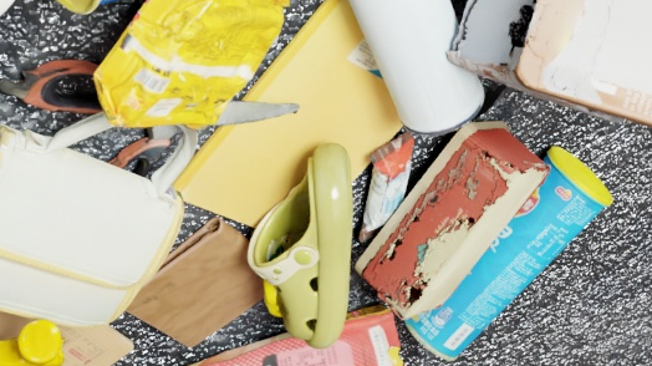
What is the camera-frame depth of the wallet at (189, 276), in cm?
93.6
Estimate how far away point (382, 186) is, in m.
0.926
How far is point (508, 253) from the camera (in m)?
0.997
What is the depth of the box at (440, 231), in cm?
95.1
